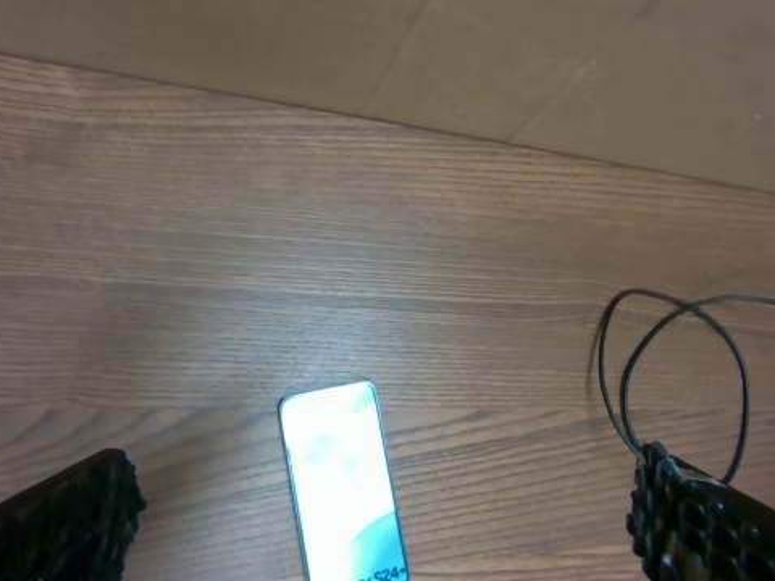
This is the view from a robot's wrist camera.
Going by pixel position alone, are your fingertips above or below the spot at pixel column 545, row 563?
In the frame, the fingertips are above the spot at pixel column 545, row 563.
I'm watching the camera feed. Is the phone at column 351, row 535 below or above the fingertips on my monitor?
The phone at column 351, row 535 appears below the fingertips in the picture.
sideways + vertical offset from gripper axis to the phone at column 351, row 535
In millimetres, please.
Shift 29 millimetres to the left and 261 millimetres down.
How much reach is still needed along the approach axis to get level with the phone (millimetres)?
Still 198 millimetres.
